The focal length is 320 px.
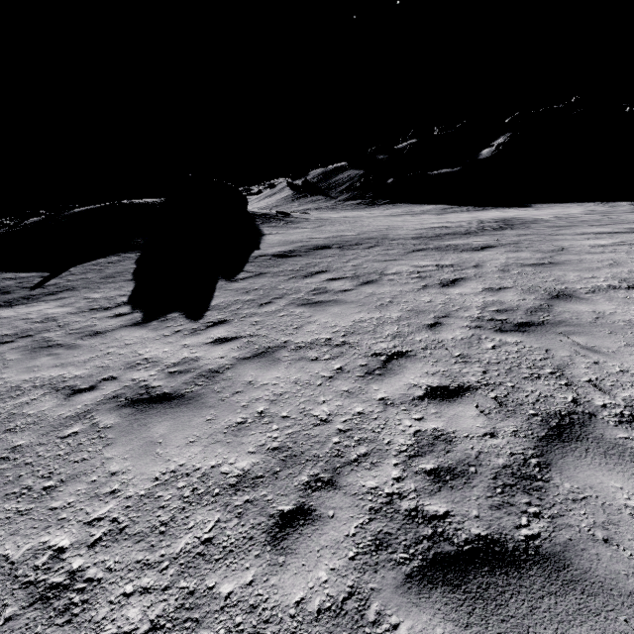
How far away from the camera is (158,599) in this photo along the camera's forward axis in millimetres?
2182

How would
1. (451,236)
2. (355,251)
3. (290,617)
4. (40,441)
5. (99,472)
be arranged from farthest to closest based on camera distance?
(451,236) > (355,251) > (40,441) > (99,472) > (290,617)

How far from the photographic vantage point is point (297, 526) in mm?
2543

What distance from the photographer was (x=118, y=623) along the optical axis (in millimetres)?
2084

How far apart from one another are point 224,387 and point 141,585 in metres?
2.46

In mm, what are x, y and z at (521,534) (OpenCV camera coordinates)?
(1477, 1570, 2289)

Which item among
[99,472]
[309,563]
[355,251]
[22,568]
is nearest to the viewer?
[309,563]

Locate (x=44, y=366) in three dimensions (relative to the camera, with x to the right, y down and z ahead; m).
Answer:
(-5.08, 0.91, 5.91)

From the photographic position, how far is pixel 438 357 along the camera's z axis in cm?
465

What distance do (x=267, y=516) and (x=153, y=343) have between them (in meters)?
4.93

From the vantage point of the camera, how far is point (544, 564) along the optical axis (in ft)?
6.90

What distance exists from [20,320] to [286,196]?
2915 inches

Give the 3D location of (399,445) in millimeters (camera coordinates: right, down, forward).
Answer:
(833, 1292, 3193)

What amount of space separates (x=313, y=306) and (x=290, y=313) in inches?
22.7

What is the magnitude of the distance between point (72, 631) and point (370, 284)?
7.47 m

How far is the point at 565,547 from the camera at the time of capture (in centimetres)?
218

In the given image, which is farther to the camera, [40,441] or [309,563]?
[40,441]

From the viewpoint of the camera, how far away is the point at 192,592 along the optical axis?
2.20 metres

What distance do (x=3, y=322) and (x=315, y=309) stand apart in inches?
339

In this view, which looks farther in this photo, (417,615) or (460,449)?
(460,449)

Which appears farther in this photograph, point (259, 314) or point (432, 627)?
point (259, 314)

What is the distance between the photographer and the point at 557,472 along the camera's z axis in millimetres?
2711

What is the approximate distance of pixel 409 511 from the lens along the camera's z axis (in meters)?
2.54
